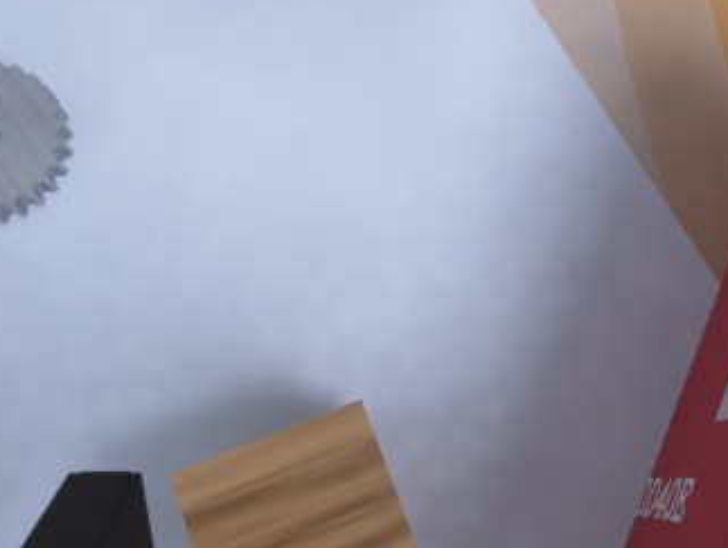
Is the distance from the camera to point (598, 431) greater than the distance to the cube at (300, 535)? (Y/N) Y
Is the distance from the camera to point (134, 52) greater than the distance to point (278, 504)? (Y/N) Y
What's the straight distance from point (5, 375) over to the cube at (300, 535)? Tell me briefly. Approximately 8.7 centimeters.
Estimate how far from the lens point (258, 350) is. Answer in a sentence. Point (258, 350) sits about 23.7 centimeters away.
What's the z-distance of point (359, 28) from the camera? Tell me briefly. 25.2 centimeters from the camera.
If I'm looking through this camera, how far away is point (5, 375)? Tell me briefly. Looks like 23.7 centimeters.
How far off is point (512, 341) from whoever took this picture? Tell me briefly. Maybe 23.6 centimeters.
